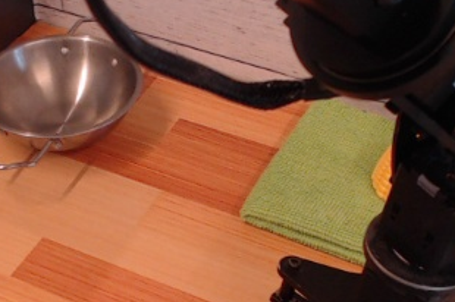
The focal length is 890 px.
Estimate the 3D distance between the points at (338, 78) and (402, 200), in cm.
9.7
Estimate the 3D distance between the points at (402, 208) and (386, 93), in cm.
10.0
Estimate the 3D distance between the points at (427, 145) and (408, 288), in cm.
5.0
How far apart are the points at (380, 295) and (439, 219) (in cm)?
4.8
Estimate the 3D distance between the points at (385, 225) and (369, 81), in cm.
11.2
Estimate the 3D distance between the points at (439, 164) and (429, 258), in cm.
3.1
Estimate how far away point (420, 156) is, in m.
0.296
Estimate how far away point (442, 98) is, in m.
0.235
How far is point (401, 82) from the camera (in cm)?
20.4
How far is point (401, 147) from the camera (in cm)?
30.0
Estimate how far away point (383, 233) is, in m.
0.313
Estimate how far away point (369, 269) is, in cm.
32.1
